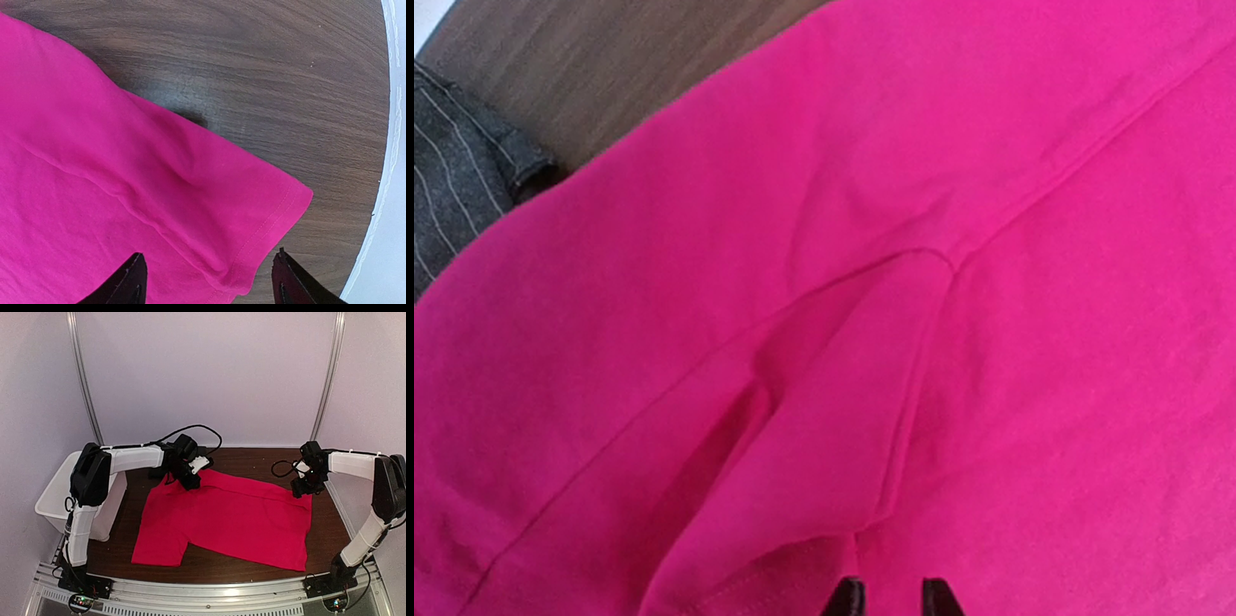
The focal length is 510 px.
### left or right to line up w/ the red T-shirt at pixel (1025, 302)?
right

### Vertical misalignment, gripper frame, to the red T-shirt at pixel (1025, 302): how much and which way?
4.0 centimeters up

